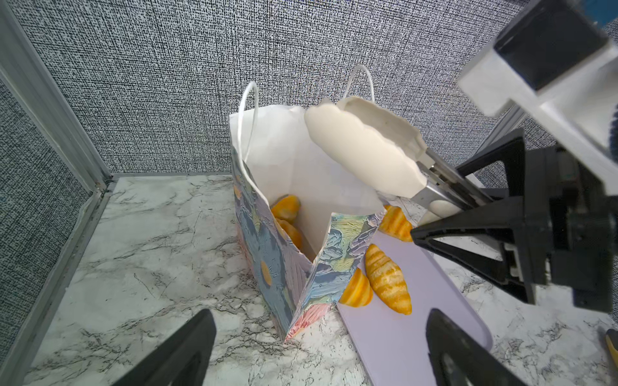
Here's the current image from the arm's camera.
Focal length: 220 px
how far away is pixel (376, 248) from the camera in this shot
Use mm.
476 millimetres.

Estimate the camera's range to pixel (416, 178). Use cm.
14.2 centimetres.

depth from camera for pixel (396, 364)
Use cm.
36.6 centimetres.

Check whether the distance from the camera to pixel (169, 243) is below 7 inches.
No.

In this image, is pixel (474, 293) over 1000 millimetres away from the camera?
No.

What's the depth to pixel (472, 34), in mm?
527 millimetres.

